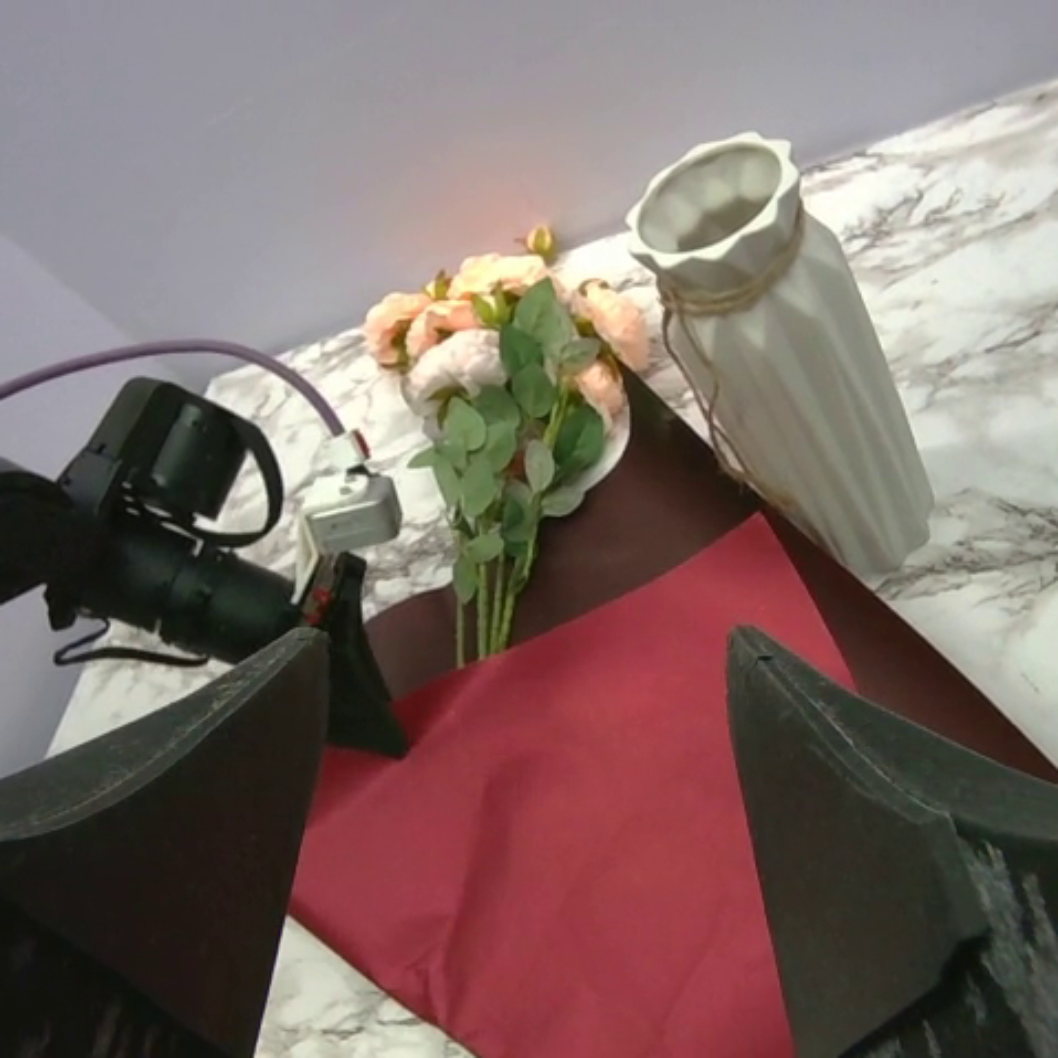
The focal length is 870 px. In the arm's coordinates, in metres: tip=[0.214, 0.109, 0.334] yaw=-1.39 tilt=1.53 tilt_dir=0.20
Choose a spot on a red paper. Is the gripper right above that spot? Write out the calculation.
Red paper: pixel (540, 877)
Going straight down, the gripper lands at: (912, 975)
Gap right in the image: about -0.186 m
Gap up in the image: about 0.069 m
Image right, in the arm's axes = (cos(yaw), sin(yaw)) = (cos(-1.39), sin(-1.39)) = (0.180, -0.984)
Image up, in the arm's axes = (-sin(yaw), cos(yaw)) = (0.984, 0.180)
Move = gap right * image right + gap up * image up = -0.186 * (0.180, -0.984) + 0.069 * (0.984, 0.180) = (0.034, 0.195) m
New position = tip + move = (0.214, 0.109) + (0.034, 0.195) = (0.248, 0.304) m
Distance to move = sqrt(0.034^2 + 0.195^2) = 0.198 m
Lined up (within 0.02 m)? 0.198 >= 0.02, so no
